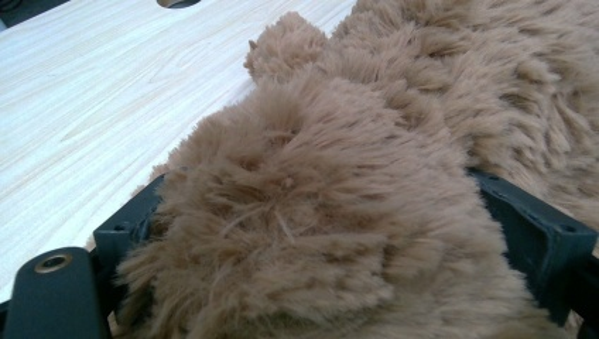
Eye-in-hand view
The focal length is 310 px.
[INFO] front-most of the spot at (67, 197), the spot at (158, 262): spot at (158, 262)
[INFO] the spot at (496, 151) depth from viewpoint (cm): 8.5
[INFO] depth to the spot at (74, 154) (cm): 20.4
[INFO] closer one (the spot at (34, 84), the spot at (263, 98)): spot at (263, 98)
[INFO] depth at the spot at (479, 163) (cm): 8.6
